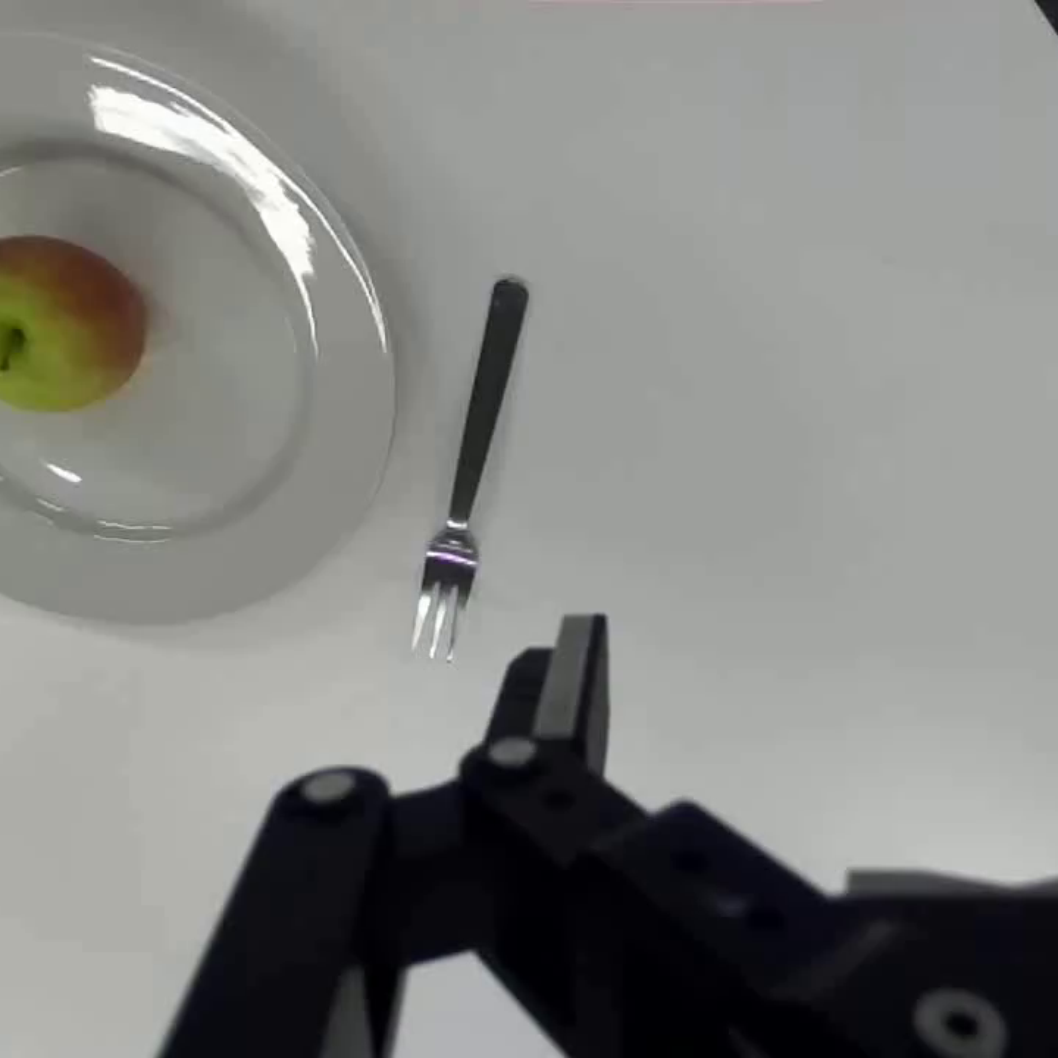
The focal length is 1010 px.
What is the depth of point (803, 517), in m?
0.50
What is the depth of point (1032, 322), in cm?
46.4
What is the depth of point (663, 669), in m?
0.53
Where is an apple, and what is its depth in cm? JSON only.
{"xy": [40, 324], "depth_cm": 37.3}
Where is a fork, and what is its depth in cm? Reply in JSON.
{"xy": [469, 472], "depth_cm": 47.4}
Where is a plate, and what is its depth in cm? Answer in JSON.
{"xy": [356, 397], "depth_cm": 44.4}
